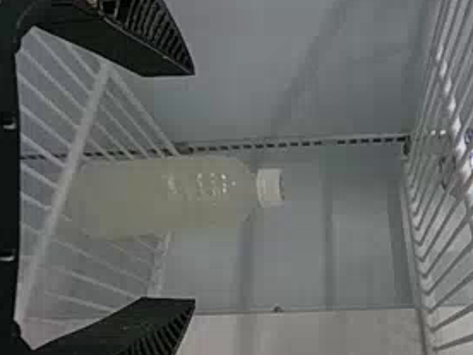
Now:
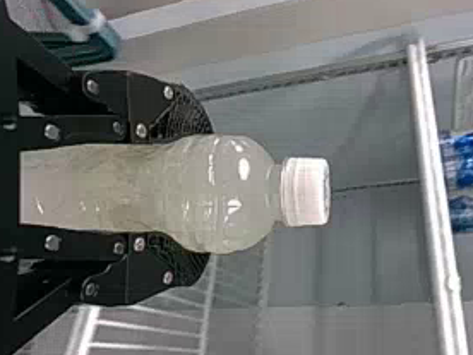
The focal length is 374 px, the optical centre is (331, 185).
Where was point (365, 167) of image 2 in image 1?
[329, 105]
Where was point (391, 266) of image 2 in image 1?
[354, 256]
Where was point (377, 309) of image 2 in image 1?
[335, 318]
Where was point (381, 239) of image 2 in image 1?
[340, 217]
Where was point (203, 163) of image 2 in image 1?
moved
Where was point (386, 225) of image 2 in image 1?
[347, 198]
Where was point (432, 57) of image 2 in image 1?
out of view
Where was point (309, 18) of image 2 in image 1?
out of view
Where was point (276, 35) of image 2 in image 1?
out of view
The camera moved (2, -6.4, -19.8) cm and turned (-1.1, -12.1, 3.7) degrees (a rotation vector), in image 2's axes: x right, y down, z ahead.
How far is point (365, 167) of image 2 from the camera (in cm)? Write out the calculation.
Same point in image 1: (329, 105)
Lens distortion: small
Without the rotation = (329, 105) rotated by (1.1, 12.1, -3.7) degrees = (404, 93)
Shift in y = 93 - 167 = -74 px
Pixels from centre = 93 - 185 = -92 px
Depth = (focal length · move down - pixels from centre · move ahead) / shift = (374 · (-6.4) - (-92) · (-19.8)) / (-74) = (-2393.6 - 1821.6) / (-74) = -4215.2 / (-74) = 57.0 cm
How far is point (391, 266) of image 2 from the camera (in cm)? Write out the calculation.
Same point in image 1: (354, 256)
Lens distortion: small
Without the rotation = (354, 256) rotated by (1.1, 12.1, -3.7) degrees = (440, 247)
Shift in x = 440 - 391 = 49 px
Pixels from centre = 440 - 331 = 109 px
Depth = (focal length · move right - pixels from centre · move ahead) / shift = (374 · 2 - 109 · (-19.8)) / 49 = (748 - (-2158.2)) / 49 = 2906.2 / 49 = 59.3 cm
